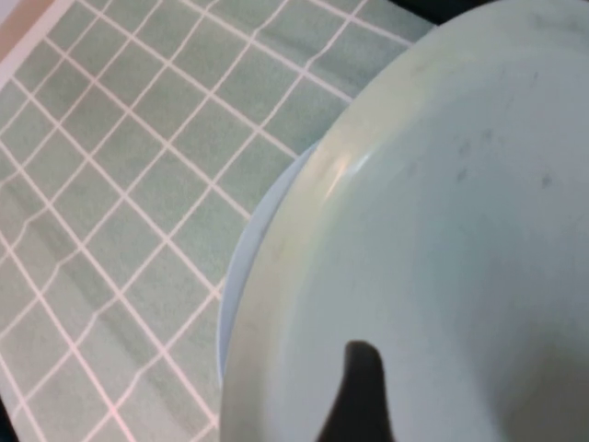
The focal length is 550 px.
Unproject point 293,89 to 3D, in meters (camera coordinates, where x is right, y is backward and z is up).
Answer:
(0.003, -0.331, 0.082)

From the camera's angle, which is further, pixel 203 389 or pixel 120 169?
pixel 120 169

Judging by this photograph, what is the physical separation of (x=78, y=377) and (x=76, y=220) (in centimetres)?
10.4

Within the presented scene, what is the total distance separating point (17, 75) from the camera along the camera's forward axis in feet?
1.504

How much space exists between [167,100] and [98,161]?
0.206 ft

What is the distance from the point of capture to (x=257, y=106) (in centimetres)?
33.9

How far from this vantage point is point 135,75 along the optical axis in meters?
0.395

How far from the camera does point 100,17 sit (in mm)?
438

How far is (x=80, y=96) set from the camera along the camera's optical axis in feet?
1.355

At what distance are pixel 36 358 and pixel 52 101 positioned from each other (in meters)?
0.196

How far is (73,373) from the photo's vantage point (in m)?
0.324

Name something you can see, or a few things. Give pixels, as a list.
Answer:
- plate (460, 211)

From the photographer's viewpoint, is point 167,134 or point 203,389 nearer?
point 203,389

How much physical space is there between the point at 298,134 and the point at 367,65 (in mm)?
55

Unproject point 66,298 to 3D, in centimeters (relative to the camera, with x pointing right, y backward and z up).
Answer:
(-13.6, -34.6, -4.4)

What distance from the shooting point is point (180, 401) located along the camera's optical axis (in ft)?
0.947

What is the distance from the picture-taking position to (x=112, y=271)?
33.9 cm
